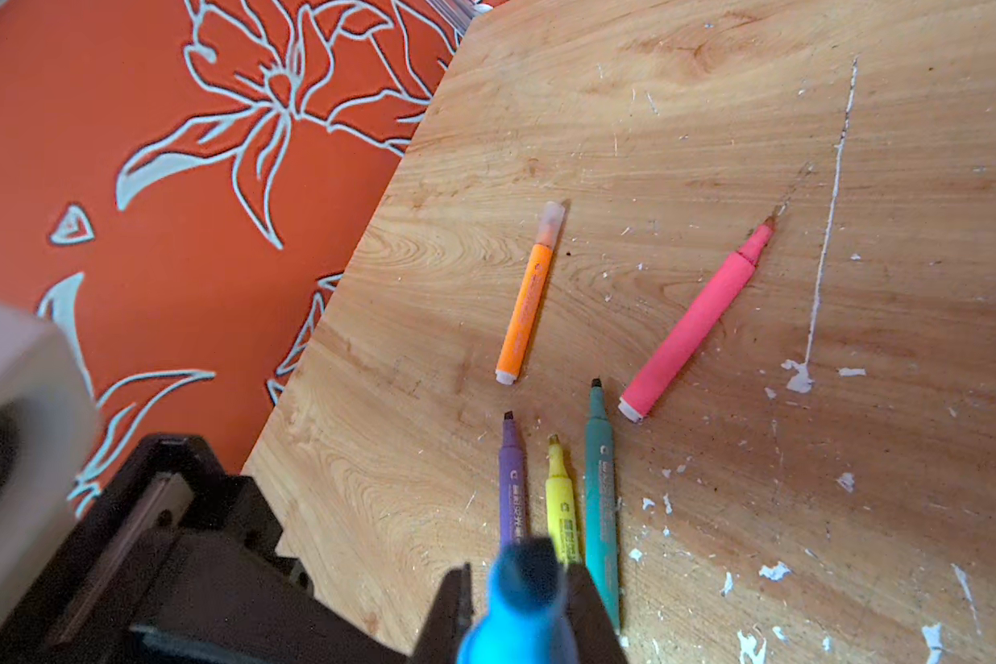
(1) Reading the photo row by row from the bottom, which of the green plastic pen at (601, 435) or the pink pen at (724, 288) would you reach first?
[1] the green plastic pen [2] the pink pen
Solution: [1]
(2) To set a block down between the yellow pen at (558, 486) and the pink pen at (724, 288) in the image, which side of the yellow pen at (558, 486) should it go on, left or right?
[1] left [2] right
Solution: [2]
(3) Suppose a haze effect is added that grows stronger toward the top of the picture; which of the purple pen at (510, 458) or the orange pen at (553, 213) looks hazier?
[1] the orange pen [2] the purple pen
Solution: [1]
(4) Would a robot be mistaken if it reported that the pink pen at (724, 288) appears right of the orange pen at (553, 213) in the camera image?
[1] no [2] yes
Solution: [1]
